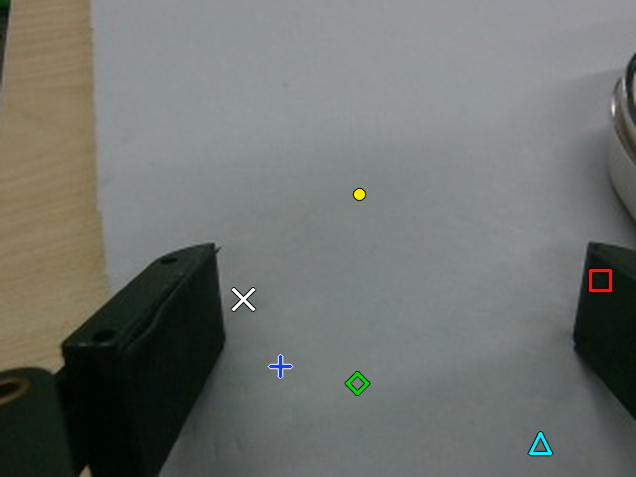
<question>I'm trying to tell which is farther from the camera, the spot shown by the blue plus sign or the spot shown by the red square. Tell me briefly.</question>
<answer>the spot shown by the blue plus sign</answer>
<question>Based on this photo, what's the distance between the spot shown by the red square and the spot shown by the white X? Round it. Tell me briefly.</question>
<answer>I get 0.07 m.</answer>
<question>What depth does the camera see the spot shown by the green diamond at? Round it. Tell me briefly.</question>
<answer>0.10 m from the camera.</answer>
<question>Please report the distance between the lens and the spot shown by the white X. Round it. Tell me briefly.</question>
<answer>I'd estimate 0.11 m.</answer>
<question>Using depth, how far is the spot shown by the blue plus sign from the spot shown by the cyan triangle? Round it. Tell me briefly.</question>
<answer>My estimate is 0.06 m.</answer>
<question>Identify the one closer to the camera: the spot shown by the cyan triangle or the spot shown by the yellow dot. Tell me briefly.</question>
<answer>Going with the spot shown by the cyan triangle.</answer>
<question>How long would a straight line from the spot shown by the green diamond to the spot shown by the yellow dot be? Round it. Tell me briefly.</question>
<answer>Roughly 0.05 m.</answer>
